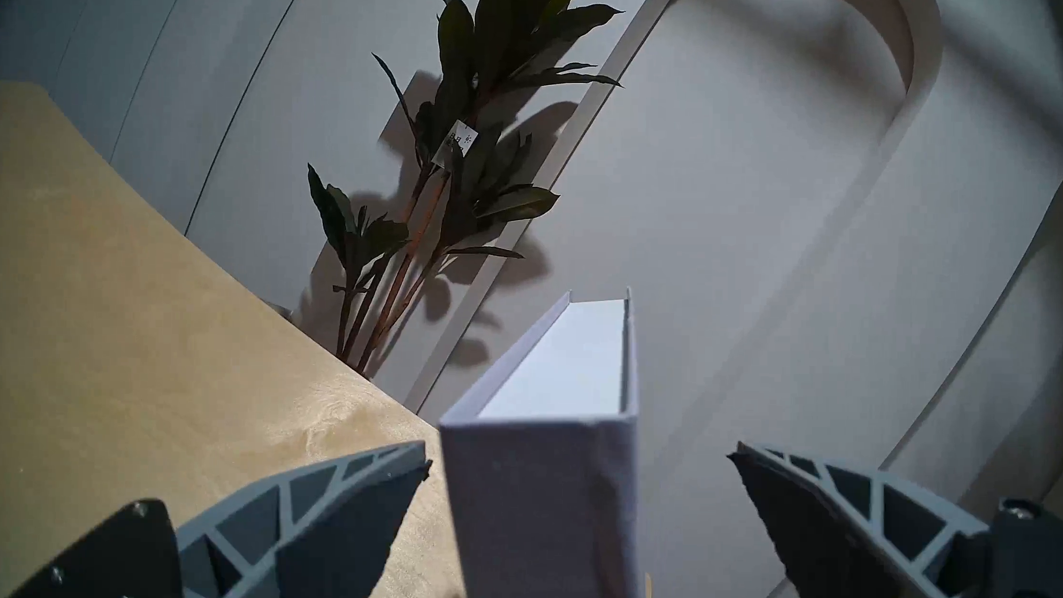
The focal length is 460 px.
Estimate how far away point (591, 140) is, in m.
1.473
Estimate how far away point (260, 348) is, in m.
0.412
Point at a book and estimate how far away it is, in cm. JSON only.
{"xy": [538, 443], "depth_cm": 6.9}
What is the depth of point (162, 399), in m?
0.290
